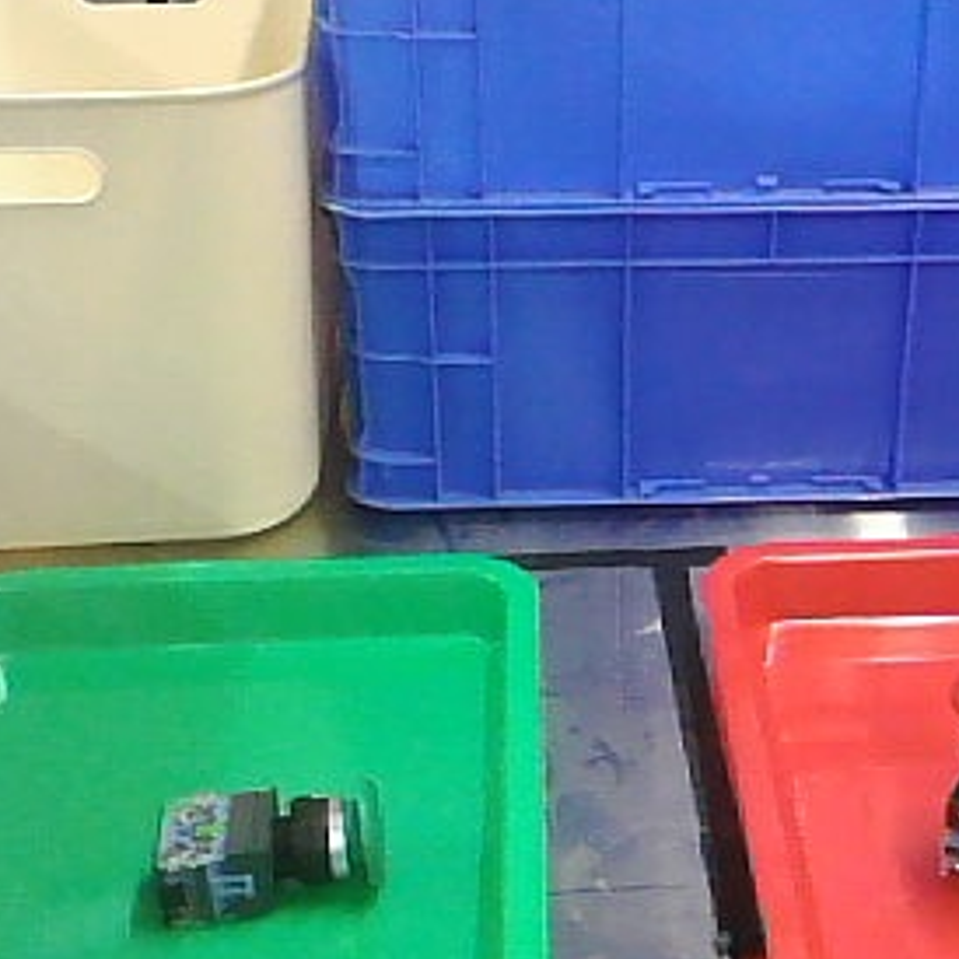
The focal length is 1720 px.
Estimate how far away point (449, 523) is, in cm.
85.9
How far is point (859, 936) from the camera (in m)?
0.609
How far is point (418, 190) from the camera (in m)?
0.792
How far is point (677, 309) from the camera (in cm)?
83.3
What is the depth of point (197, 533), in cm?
83.5
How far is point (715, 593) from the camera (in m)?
0.756
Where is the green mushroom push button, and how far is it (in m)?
(215, 852), 0.607 m
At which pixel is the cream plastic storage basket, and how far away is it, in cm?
(40, 218), 75.0 cm
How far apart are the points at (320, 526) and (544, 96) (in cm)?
24.7
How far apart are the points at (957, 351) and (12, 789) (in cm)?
47.0
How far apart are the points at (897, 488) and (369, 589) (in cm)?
27.5
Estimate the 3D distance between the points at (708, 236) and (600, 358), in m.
0.080
